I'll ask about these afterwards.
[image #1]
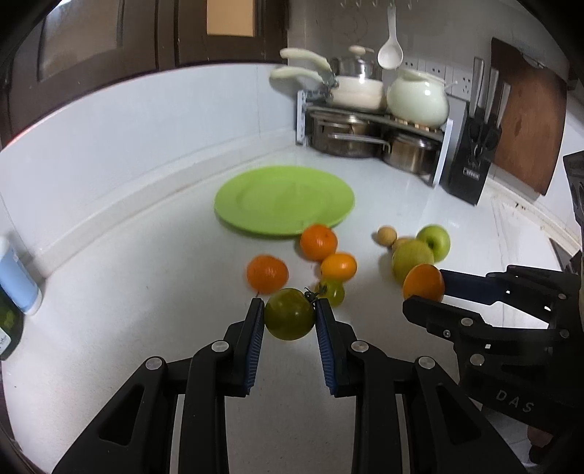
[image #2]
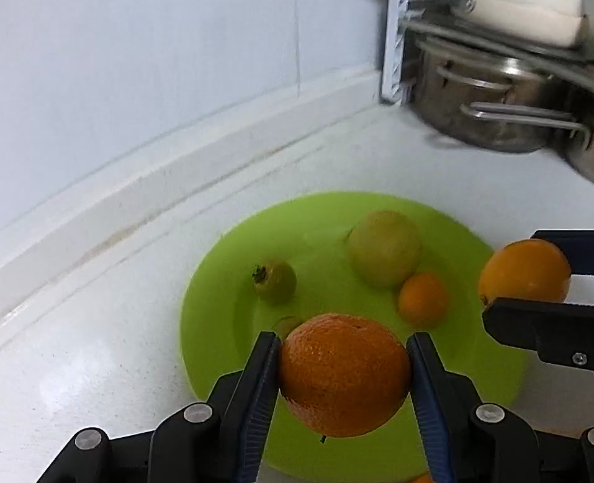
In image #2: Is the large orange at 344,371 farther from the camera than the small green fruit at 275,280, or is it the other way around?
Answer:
small green fruit
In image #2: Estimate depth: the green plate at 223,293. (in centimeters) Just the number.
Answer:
24.5
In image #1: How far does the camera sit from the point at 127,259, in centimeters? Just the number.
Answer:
25.8
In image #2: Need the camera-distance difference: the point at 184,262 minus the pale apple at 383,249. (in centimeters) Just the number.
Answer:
6.3
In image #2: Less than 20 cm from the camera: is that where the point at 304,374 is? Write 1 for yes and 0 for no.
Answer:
1
